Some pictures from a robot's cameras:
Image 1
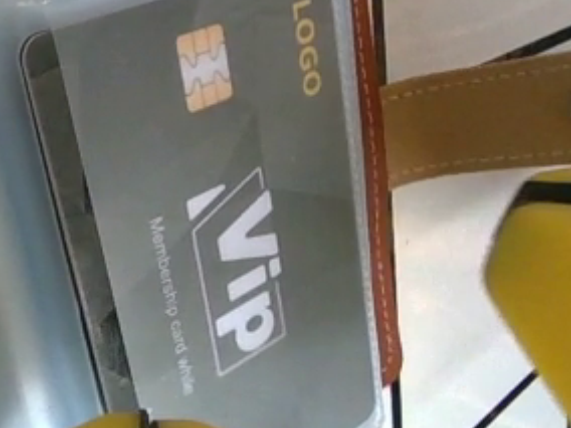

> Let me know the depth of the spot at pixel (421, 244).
The camera depth at the spot at pixel (421, 244) is 0.193m.
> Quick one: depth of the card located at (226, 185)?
The range from the camera to the card located at (226, 185) is 0.120m.
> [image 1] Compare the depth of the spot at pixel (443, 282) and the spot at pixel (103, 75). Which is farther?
Of the spot at pixel (443, 282) and the spot at pixel (103, 75), the one with the larger depth is the spot at pixel (443, 282).
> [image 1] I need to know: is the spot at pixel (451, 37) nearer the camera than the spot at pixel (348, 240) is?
no
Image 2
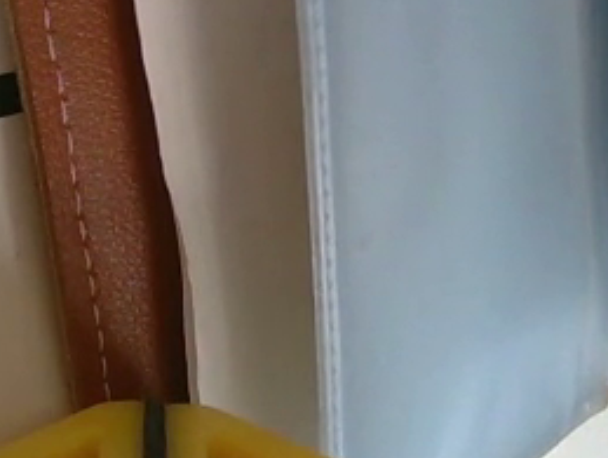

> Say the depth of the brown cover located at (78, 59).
The brown cover located at (78, 59) sits 0.082m from the camera.
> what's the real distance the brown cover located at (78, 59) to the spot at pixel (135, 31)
The distance from the brown cover located at (78, 59) to the spot at pixel (135, 31) is 0.006m.
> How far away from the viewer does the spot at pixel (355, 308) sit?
The distance between the camera and the spot at pixel (355, 308) comes out to 0.087m.
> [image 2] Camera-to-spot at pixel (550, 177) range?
The estimated depth of the spot at pixel (550, 177) from the camera is 0.114m.
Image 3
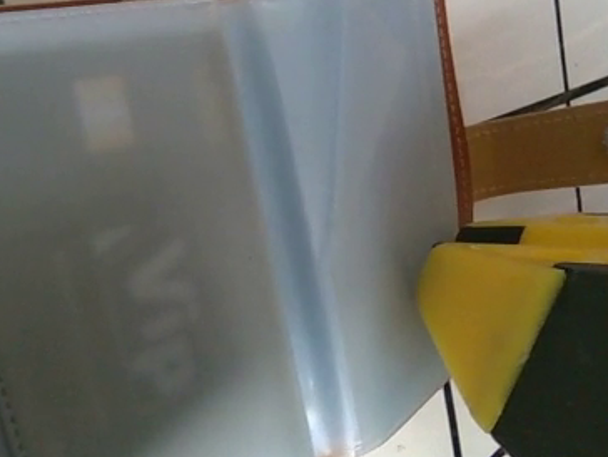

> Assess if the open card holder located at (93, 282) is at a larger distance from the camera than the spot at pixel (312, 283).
no
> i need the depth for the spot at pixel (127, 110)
The camera is separated from the spot at pixel (127, 110) by 0.100m.
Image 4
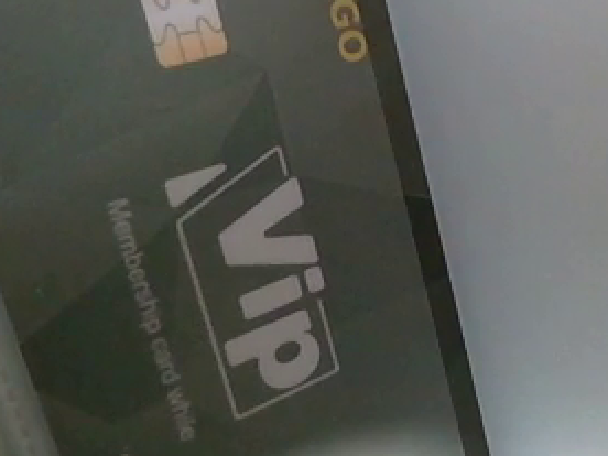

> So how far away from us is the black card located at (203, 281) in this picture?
Along the camera's viewing axis, the black card located at (203, 281) is 0.102m out.
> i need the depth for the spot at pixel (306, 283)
Along the camera's viewing axis, the spot at pixel (306, 283) is 0.109m out.
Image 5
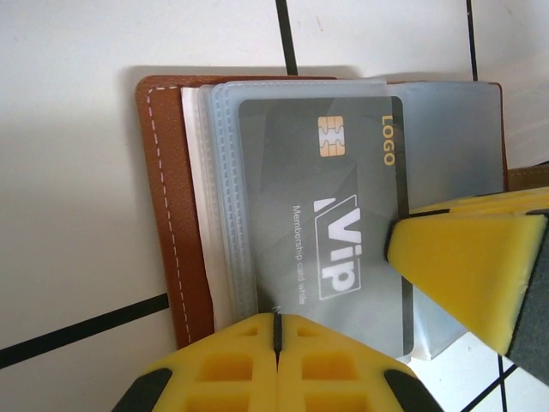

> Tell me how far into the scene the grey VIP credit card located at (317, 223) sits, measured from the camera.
The range from the camera to the grey VIP credit card located at (317, 223) is 0.096m.
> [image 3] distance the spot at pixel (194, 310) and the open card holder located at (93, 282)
A straight line from the spot at pixel (194, 310) to the open card holder located at (93, 282) would be 0.019m long.
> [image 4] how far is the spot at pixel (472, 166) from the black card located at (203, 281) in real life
Going straight from the black card located at (203, 281) to the spot at pixel (472, 166) covers 0.035m.
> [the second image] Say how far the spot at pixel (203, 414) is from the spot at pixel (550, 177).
From the spot at pixel (203, 414) to the spot at pixel (550, 177) it is 0.050m.
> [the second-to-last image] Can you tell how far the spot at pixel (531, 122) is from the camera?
The spot at pixel (531, 122) lies at roughly 0.093m from the camera.
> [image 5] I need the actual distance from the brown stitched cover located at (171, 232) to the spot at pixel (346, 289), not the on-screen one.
The distance of the brown stitched cover located at (171, 232) from the spot at pixel (346, 289) is about 0.054m.
